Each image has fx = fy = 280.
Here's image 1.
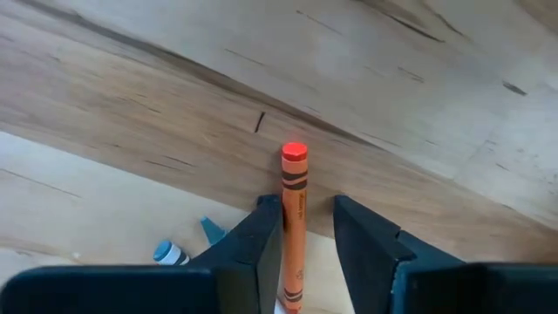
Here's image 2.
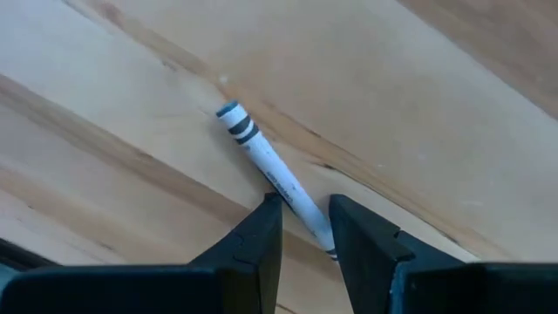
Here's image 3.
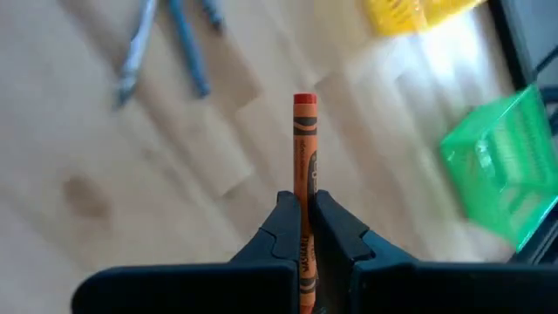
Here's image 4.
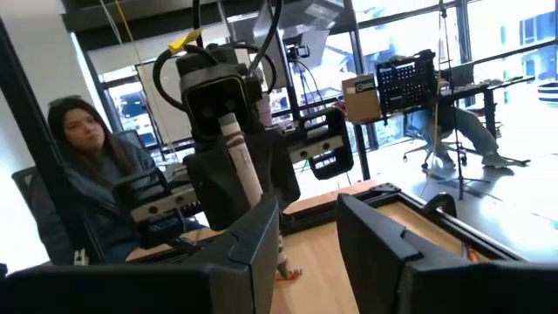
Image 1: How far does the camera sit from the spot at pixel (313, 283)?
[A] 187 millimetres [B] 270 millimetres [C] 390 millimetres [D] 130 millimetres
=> D
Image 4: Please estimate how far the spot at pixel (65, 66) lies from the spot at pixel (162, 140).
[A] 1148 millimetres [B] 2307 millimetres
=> A
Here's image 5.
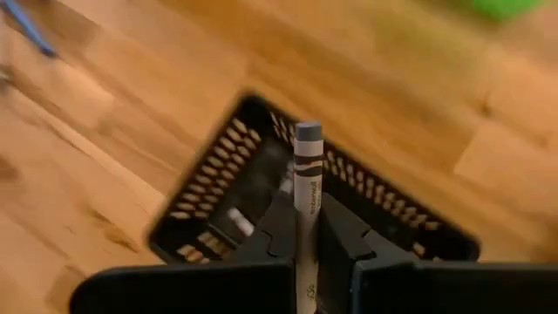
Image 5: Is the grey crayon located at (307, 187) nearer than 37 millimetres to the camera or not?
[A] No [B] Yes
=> A
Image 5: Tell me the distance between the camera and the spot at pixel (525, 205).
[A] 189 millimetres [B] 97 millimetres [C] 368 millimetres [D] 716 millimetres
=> A
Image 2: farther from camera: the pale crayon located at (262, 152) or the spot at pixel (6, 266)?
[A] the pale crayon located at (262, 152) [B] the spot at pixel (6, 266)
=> B
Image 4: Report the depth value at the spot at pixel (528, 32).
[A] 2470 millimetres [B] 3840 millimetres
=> B
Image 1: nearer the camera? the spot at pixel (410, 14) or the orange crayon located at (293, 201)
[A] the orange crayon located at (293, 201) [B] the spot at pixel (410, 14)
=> B
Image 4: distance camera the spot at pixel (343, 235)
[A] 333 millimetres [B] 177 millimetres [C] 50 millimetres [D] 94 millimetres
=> D
